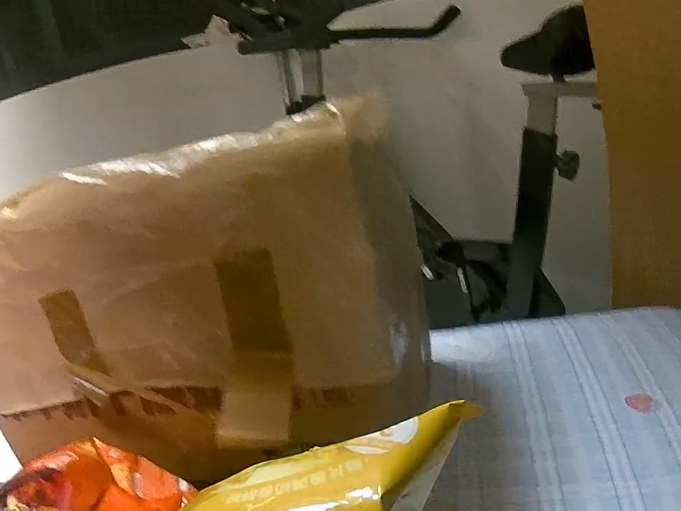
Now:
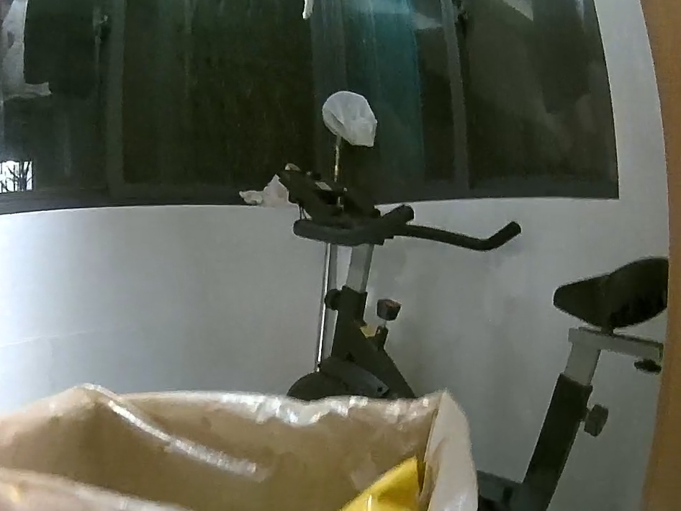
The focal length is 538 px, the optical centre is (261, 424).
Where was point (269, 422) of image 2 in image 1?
[227, 153]
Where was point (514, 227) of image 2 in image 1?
[453, 10]
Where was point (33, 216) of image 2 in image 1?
out of view
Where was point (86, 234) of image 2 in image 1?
[42, 114]
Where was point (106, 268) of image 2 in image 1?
[70, 137]
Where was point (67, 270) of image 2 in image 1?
[33, 149]
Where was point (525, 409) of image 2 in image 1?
[505, 177]
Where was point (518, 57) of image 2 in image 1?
out of view
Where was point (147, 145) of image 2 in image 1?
[81, 20]
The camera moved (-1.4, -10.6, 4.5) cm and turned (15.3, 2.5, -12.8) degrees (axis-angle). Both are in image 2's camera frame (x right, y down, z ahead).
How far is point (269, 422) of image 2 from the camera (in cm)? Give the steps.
Match in image 1: (227, 153)
Lens distortion: too large to triangulate
Estimated depth: about 38.2 cm
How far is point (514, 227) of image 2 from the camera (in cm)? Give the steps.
Match in image 1: (453, 10)
Lens distortion: too large to triangulate
Estimated depth: about 102.2 cm
